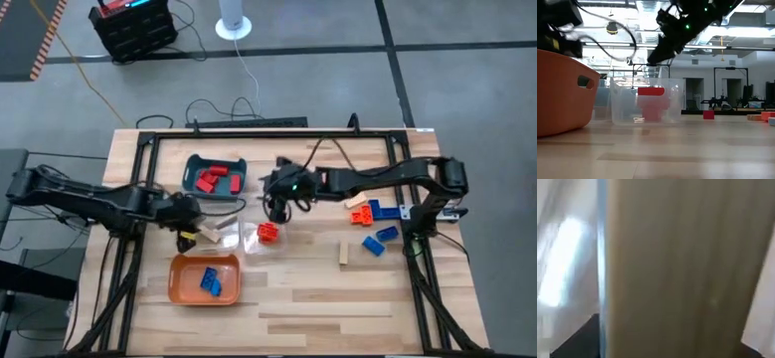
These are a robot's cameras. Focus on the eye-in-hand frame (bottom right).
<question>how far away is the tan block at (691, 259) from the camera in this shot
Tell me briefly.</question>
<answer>Relative to the camera, the tan block at (691, 259) sits at a depth of 5 centimetres.</answer>
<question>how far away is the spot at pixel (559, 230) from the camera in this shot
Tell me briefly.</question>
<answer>Relative to the camera, the spot at pixel (559, 230) sits at a depth of 15 centimetres.</answer>
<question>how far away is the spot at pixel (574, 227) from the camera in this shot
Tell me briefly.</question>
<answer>Relative to the camera, the spot at pixel (574, 227) sits at a depth of 16 centimetres.</answer>
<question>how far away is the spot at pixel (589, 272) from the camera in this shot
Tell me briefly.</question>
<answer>Relative to the camera, the spot at pixel (589, 272) sits at a depth of 16 centimetres.</answer>
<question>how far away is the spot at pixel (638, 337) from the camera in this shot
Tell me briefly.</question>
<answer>Relative to the camera, the spot at pixel (638, 337) sits at a depth of 6 centimetres.</answer>
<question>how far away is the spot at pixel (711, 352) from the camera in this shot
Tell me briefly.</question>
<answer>Relative to the camera, the spot at pixel (711, 352) sits at a depth of 6 centimetres.</answer>
